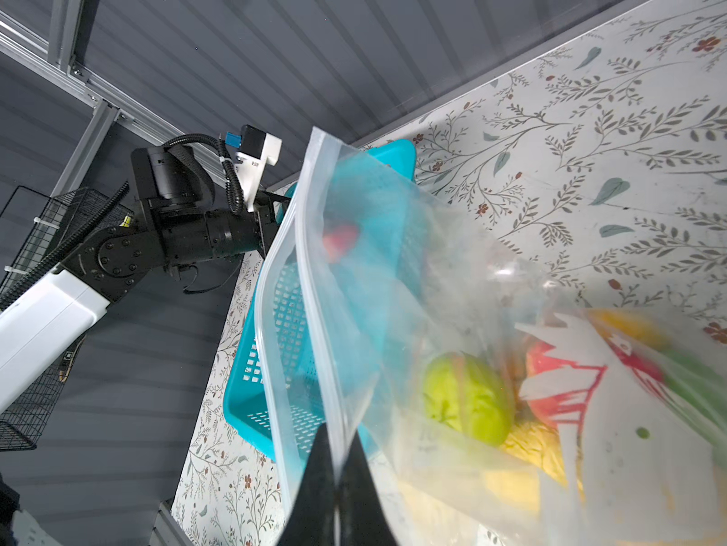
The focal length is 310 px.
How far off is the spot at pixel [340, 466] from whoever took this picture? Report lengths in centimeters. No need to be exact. Approx. 7 cm.
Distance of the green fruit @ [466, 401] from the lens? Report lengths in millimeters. Approx. 232 mm.
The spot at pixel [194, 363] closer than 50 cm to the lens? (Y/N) N.
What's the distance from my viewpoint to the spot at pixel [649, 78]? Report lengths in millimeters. Approx. 319 mm.
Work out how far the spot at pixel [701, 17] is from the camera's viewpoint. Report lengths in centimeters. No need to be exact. Approx. 31 cm.
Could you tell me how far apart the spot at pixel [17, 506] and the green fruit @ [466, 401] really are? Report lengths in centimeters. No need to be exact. Approx. 44 cm.
